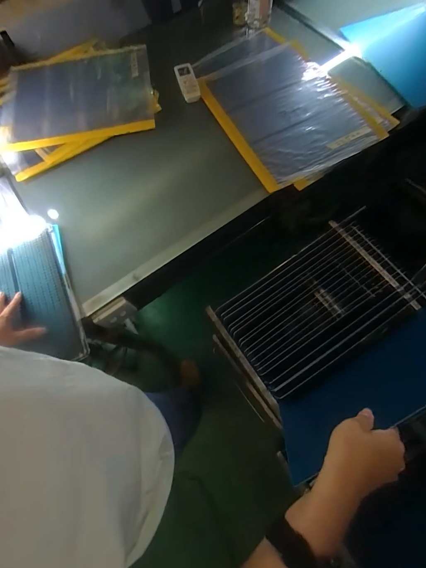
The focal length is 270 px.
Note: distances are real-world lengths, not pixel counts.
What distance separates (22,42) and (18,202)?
104.1 cm

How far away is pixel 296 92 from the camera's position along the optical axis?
0.783 meters

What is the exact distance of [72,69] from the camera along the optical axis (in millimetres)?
842

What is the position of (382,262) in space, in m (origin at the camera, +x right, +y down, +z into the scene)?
(0.431, -0.055, 0.676)

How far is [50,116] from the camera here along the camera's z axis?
83.0cm

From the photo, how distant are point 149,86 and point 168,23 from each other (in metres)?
0.362

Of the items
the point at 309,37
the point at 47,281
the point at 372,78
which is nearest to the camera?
the point at 47,281

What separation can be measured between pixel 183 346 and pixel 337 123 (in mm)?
1020

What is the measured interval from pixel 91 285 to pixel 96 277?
0.023m

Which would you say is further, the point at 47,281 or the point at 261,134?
the point at 261,134

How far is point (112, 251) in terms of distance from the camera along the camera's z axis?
2.324 ft

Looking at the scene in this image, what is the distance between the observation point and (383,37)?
112.0 centimetres

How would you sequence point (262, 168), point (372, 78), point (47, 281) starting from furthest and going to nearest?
point (372, 78), point (262, 168), point (47, 281)

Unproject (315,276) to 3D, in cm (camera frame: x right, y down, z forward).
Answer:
(25.2, -1.9, 65.6)

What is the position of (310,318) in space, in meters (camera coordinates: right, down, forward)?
(0.228, 0.080, 0.625)

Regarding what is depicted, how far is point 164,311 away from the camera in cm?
135.8

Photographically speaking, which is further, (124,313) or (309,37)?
(309,37)

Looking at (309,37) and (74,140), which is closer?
(74,140)

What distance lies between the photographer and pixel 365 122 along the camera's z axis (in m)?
0.725

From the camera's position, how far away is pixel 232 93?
2.587 ft

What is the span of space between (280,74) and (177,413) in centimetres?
99.2

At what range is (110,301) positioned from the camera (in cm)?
61.6

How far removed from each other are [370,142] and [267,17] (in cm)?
61.0
